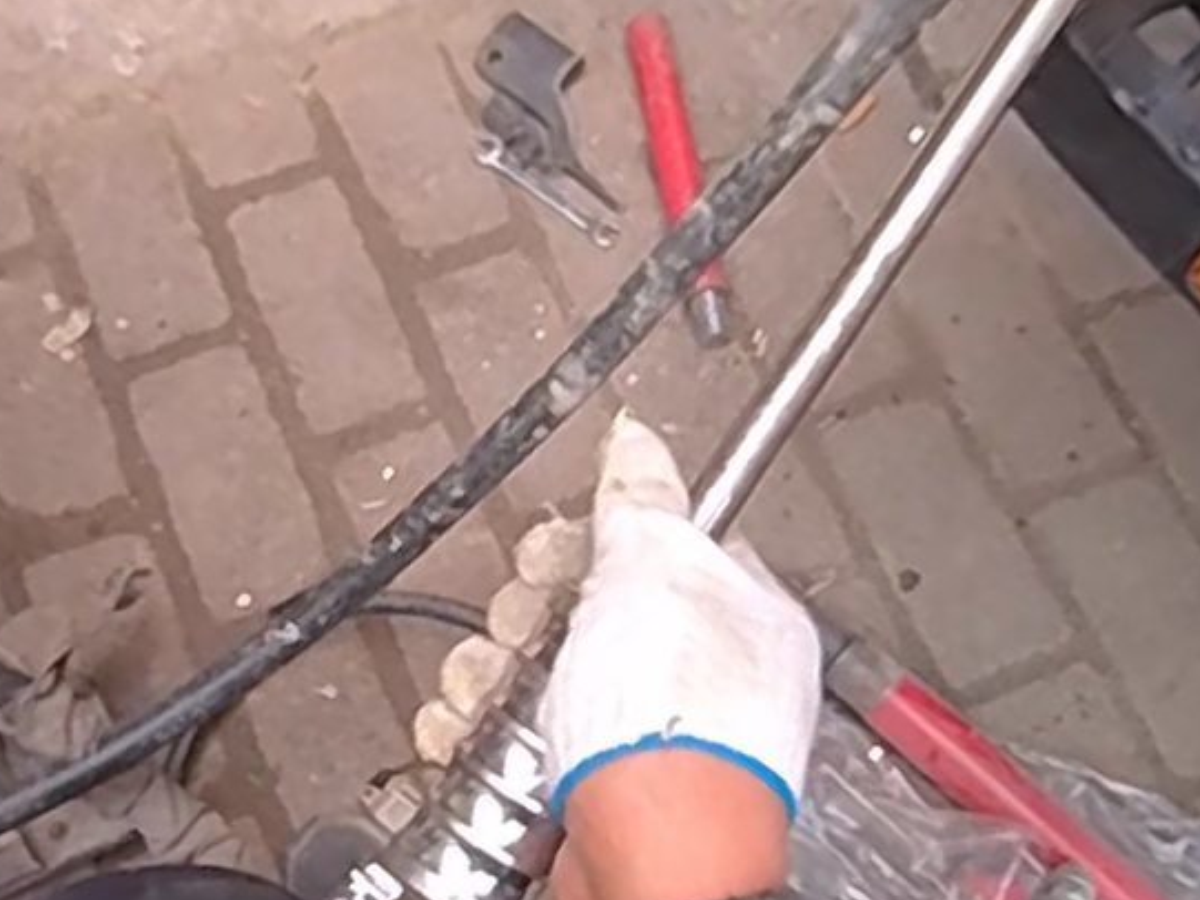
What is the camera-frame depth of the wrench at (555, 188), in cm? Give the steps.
Edges: (478, 137), (618, 236)
Real span across the line of sight: about 11.7 cm
Span in the image = sqrt((618 - 478)^2 + (236 - 137)^2) = 171 px
Focal length: about 1480 px
Depth = focal length * real span / span in the image = 1480 * 11.7 / 171 = 101.3 cm
